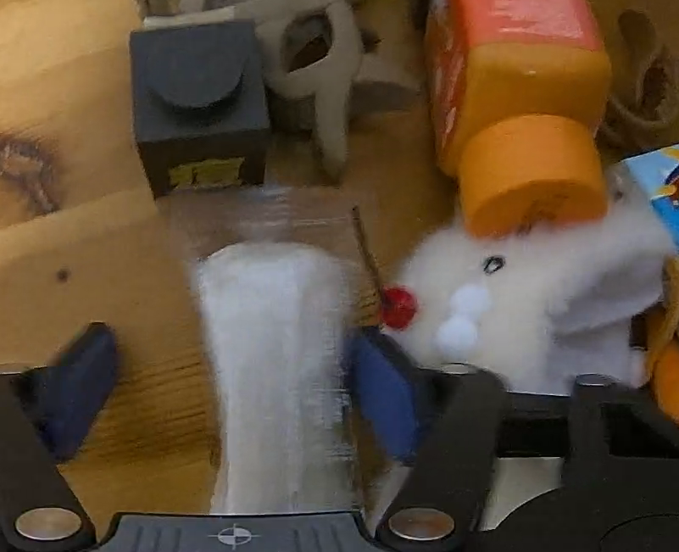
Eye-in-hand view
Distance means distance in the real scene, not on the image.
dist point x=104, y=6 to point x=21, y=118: 45 mm
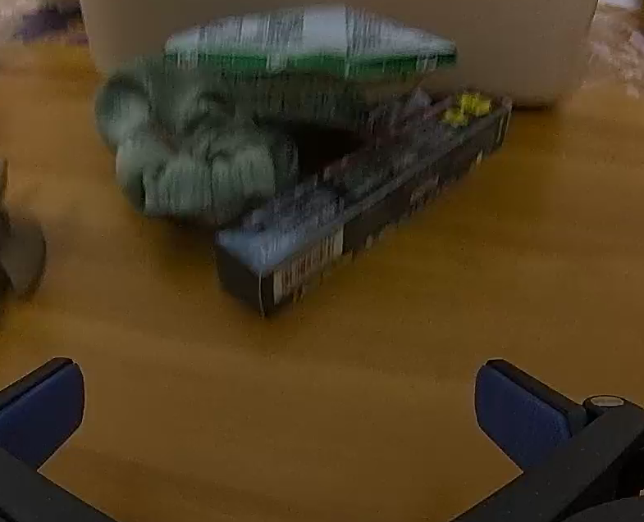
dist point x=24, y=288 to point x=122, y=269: 37 mm
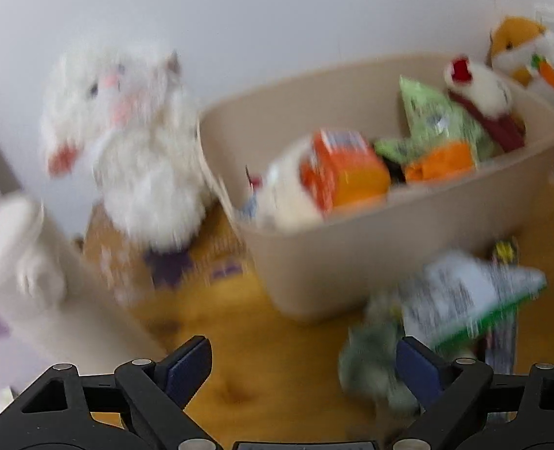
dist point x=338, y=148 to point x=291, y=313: 125 mm
